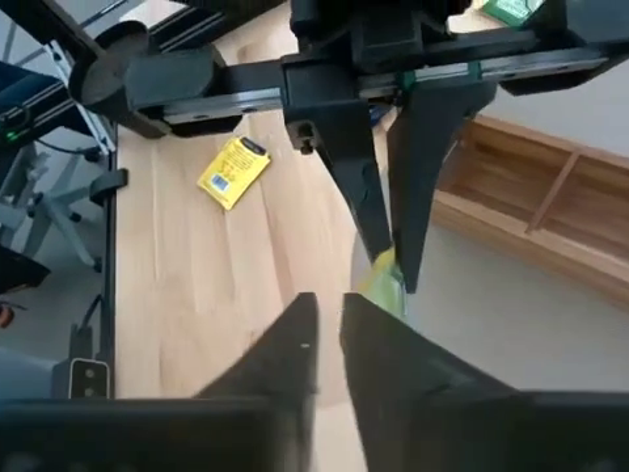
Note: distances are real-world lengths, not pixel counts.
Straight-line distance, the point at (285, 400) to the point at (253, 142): 443 mm.
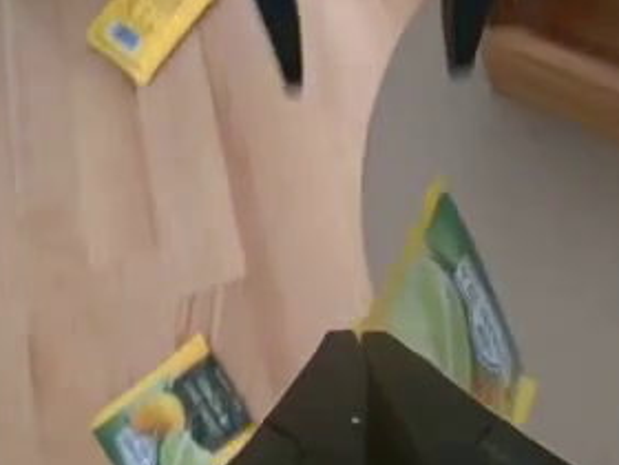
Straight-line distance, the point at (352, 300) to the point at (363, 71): 121 mm.
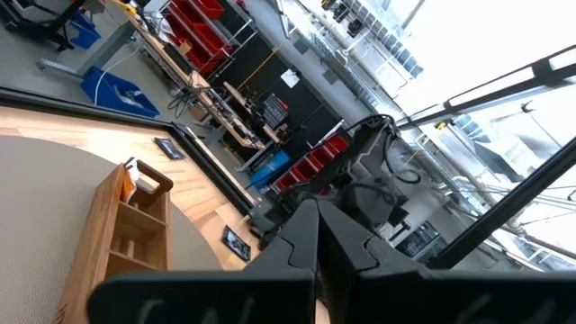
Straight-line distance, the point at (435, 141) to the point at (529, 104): 1157 mm.
